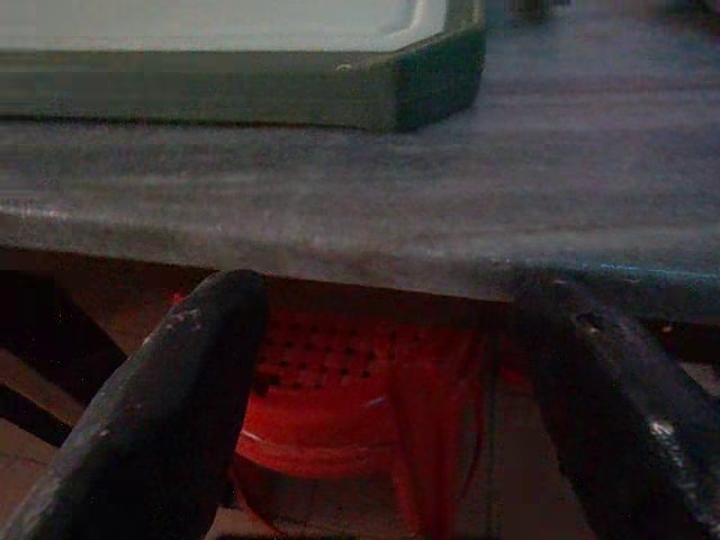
Prompt: What's the additional depth of the red stool located at x=360, y=416 compared with the point at x=315, y=91? Answer in centimeters.
Response: ~22.5 cm

Prompt: Depth estimate for the point at x=446, y=435, please. Answer in centimeters.
Response: ~39.1 cm

Prompt: Report the point-to-point distance between the point at x=198, y=246 and the red stool located at x=360, y=416. Answer in centimeters.
Response: ~26.5 cm

Prompt: I want to know how far the point at x=680, y=249 is from the point at x=429, y=280. Answer in centimeters.
Response: ~5.2 cm

